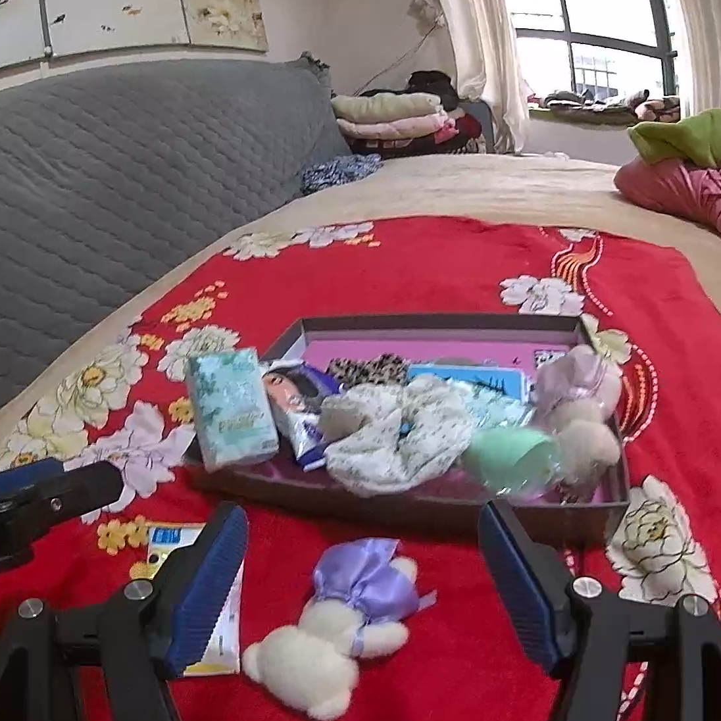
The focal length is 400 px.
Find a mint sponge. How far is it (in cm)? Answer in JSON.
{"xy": [512, 458], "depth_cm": 19.6}
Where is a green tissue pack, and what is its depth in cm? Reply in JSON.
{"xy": [232, 408], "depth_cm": 25.7}
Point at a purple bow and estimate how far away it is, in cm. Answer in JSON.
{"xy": [359, 581], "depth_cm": 19.5}
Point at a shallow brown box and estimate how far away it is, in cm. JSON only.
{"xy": [606, 506], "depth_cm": 18.4}
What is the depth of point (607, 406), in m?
0.227
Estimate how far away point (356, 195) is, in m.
1.010
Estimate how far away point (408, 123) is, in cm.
150.6
